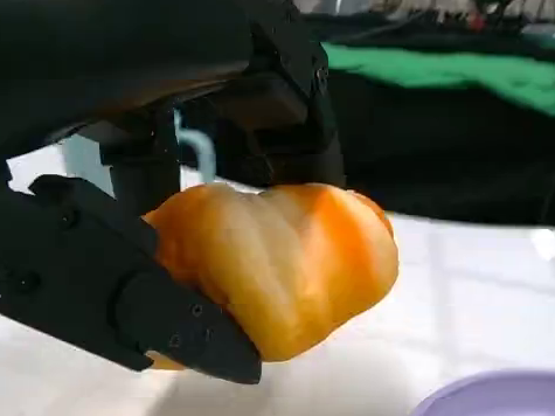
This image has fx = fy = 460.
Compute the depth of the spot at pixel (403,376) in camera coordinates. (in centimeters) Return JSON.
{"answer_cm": 24.0}
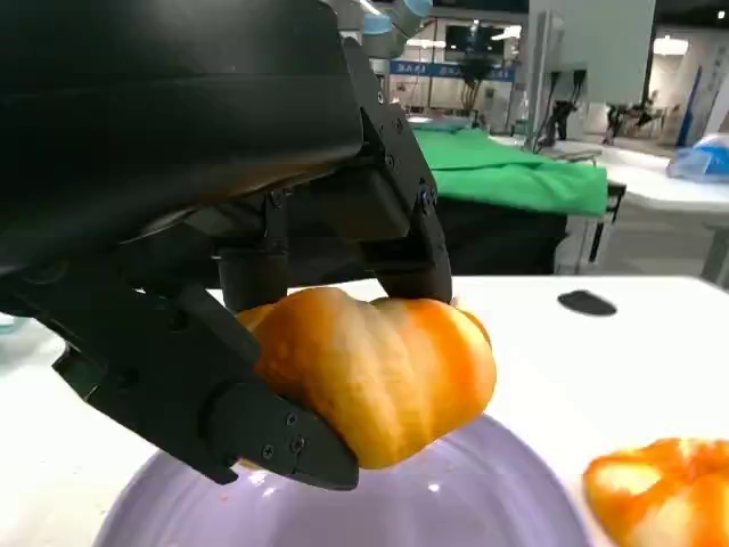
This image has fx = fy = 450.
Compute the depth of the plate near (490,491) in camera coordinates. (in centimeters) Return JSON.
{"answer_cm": 21.7}
